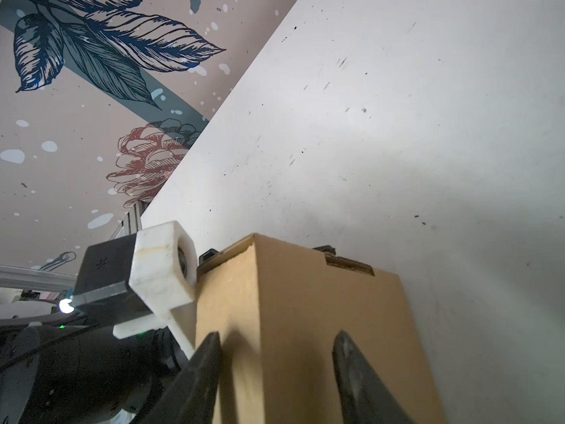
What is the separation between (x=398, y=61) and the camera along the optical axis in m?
0.290

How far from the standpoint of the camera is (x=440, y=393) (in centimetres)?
17.5

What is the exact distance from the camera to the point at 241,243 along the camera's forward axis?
104 mm

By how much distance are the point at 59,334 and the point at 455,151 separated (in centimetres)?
33.3

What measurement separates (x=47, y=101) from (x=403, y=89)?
1.979 feet

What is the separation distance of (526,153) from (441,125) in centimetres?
6.9

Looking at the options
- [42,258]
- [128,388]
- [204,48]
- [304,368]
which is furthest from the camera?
[42,258]

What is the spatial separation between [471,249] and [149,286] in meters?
0.226

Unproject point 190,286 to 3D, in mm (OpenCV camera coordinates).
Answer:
(-44, 33, 113)

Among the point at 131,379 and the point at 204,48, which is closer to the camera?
the point at 131,379

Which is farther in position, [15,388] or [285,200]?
[285,200]

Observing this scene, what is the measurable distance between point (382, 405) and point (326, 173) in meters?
0.254

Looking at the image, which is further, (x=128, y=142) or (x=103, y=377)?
(x=128, y=142)

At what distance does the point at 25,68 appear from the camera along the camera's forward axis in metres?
0.397

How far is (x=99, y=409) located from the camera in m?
0.154

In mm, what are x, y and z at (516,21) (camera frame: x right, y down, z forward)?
(221, -169, 228)

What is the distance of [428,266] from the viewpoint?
205 millimetres

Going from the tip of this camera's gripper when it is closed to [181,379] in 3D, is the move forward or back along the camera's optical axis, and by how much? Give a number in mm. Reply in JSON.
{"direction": "back", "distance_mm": 26}

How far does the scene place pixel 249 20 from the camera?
1.696ft

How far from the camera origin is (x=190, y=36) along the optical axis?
0.482 m

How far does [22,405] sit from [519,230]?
13.08 inches

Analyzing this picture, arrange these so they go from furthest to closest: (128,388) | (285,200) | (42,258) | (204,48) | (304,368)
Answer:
(42,258) > (204,48) > (285,200) > (128,388) > (304,368)

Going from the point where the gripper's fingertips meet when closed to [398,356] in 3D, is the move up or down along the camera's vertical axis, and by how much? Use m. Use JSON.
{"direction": "down", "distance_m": 0.036}

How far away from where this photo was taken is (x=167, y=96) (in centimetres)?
52.5

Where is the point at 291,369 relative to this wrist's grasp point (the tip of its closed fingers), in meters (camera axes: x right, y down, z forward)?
(0.005, 0.003, -0.009)

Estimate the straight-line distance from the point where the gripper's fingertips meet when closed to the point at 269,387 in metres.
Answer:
0.018

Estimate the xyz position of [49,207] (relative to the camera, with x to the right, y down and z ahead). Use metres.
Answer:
(-0.535, -0.009, 0.533)
